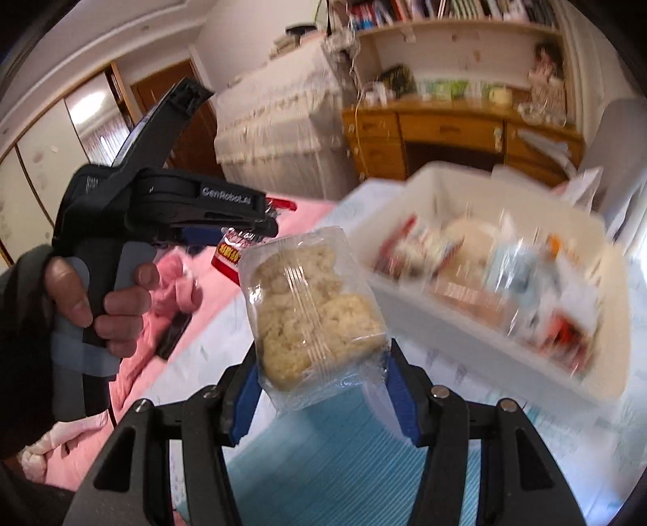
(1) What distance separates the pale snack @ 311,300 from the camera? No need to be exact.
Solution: 11 cm
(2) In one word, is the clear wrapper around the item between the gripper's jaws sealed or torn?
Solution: Sealed
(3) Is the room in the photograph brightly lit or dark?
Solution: The room is brightly lit.
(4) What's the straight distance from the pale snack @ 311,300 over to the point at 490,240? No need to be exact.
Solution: 30 cm
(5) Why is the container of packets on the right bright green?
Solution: The container of packets on the right is white, not bright green.
